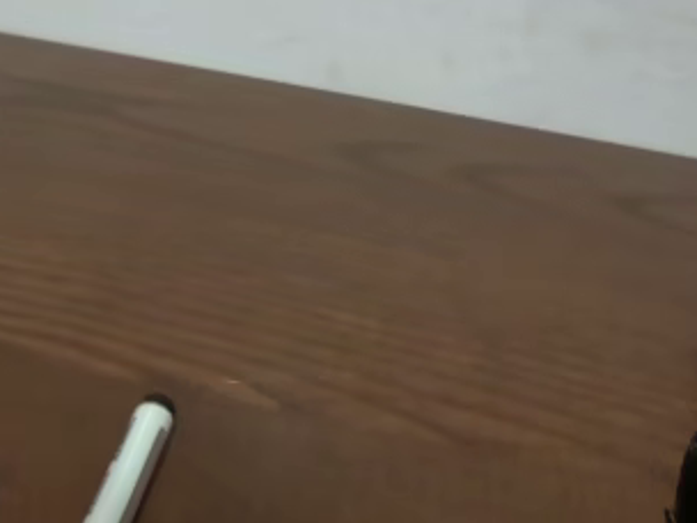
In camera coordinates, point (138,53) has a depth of 24 inches.
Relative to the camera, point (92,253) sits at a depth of 16 inches.
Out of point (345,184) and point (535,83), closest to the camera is point (345,184).
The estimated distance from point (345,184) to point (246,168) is 3 inches.
